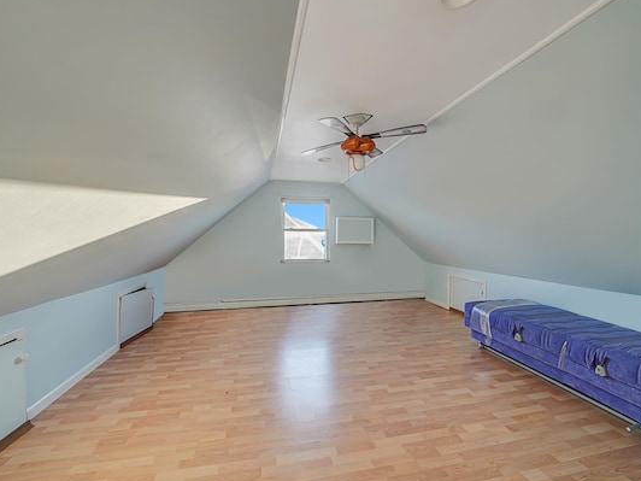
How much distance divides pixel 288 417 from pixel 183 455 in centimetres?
70

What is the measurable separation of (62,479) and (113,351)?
71.9 inches

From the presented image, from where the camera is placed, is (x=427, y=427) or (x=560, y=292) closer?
(x=427, y=427)

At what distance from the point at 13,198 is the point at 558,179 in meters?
2.94

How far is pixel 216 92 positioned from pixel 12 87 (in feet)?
2.43

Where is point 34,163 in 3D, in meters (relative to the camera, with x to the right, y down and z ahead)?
(-0.96, -0.26, 0.97)

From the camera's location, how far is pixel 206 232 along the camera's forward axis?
198 inches

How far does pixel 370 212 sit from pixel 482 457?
4.43 metres

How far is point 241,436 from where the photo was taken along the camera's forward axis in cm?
190

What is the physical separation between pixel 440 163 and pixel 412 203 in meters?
1.15

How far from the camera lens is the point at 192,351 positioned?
3298 mm

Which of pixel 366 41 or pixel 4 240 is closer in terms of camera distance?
pixel 4 240

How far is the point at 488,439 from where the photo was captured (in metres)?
1.88

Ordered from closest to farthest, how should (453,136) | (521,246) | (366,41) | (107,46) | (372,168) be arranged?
(107,46) < (366,41) < (453,136) < (521,246) < (372,168)

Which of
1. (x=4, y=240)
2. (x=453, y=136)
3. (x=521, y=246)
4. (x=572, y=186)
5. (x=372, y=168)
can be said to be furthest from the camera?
(x=372, y=168)

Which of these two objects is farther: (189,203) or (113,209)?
(189,203)

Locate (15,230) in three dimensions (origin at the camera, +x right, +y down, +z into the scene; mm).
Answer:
(-1256, -40, 1188)

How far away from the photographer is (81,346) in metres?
2.60

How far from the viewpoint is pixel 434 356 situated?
10.4 ft

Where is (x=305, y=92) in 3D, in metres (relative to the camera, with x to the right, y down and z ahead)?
(-0.11, -1.05, 2.04)

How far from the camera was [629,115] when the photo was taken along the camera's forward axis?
4.73ft

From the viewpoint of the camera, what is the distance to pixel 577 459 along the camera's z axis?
67.5 inches

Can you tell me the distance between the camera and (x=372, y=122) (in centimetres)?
255
